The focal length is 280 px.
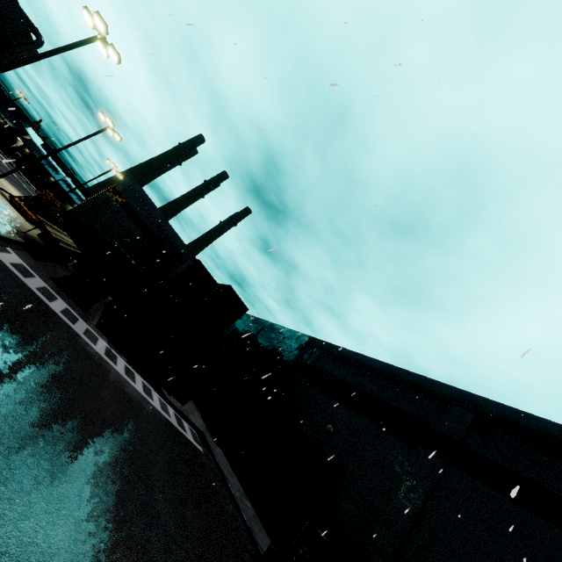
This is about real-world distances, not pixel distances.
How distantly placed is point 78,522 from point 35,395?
125 inches

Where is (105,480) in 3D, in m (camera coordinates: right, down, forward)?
(-3.99, 4.55, 6.40)

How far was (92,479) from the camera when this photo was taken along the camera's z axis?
604 centimetres

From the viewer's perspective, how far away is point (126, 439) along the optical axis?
891cm

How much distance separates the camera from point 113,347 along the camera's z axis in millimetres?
16719

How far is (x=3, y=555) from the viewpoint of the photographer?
11.5 ft

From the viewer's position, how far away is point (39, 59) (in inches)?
536

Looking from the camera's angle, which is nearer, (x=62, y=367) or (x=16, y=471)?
(x=16, y=471)

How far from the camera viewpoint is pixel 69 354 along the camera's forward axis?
33.4 feet

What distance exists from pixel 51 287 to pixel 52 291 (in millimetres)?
628

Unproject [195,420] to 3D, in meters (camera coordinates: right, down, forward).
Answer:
(-5.97, 9.71, 19.61)

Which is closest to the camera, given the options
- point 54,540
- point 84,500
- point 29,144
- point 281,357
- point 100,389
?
point 54,540

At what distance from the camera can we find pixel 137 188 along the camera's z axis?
34.9m

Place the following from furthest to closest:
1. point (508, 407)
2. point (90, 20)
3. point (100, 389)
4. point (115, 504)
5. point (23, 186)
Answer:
1. point (23, 186)
2. point (90, 20)
3. point (508, 407)
4. point (100, 389)
5. point (115, 504)

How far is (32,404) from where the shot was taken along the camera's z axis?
6.24m

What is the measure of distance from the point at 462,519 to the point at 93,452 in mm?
12428

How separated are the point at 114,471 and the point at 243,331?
27.3 m

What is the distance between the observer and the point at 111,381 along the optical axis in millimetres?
11828

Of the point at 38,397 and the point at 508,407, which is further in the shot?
the point at 508,407

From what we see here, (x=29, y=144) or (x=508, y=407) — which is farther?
(x=29, y=144)

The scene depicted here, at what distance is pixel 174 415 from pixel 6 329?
1117 cm

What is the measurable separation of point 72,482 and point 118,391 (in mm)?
6776

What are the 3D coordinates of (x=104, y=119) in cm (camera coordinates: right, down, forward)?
(-1490, -1364, 2378)
